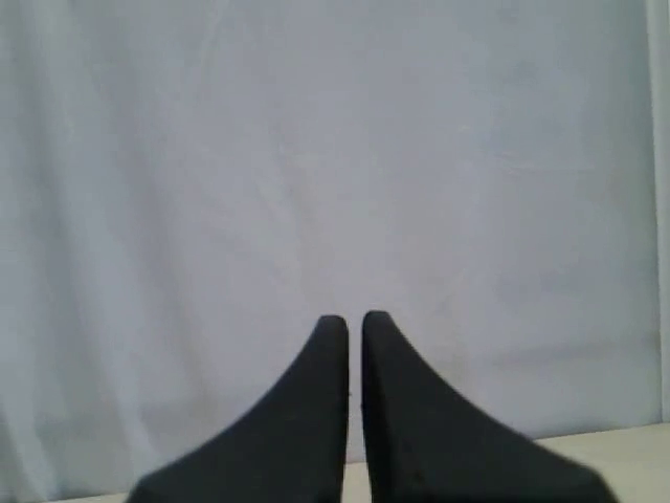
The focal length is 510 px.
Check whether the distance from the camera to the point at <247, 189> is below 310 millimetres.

no

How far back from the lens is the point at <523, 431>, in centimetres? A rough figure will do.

71 centimetres

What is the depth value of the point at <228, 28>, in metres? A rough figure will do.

0.65 metres

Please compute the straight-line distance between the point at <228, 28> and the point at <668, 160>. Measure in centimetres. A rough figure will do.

57 centimetres

